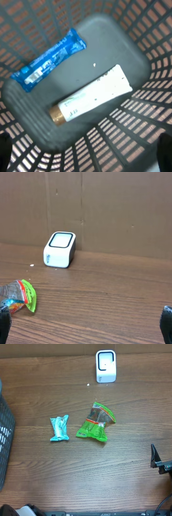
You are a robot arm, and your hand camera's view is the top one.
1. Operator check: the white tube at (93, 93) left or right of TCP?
right
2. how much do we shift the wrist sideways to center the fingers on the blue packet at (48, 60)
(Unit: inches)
3.2 in left
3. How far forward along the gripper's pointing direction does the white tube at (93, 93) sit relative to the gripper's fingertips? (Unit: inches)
10.4 in
